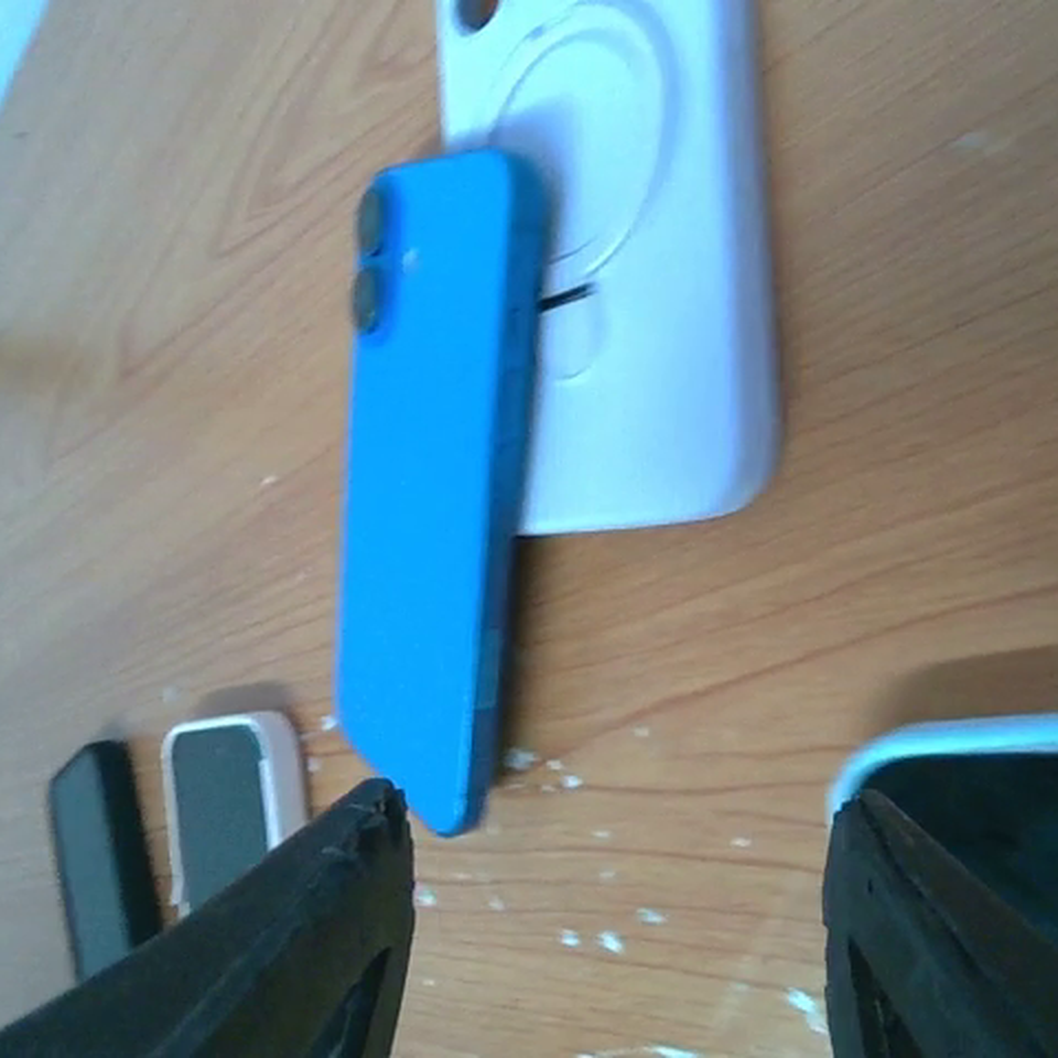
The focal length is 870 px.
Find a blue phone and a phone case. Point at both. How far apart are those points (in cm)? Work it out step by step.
Blue phone: pixel (452, 230), depth ≈ 17.7 cm
Phone case: pixel (629, 98), depth ≈ 15.9 cm
Difference across the image ≈ 4.0 cm
Depth difference = 17.7 − 15.9 = 1.8 cm
Straight-line distance = √(difference across the image² + depth difference²) = √(4.0² + 1.8²) = 4.4 cm
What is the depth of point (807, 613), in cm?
15.0
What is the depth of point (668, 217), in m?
0.153
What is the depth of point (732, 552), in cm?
16.0
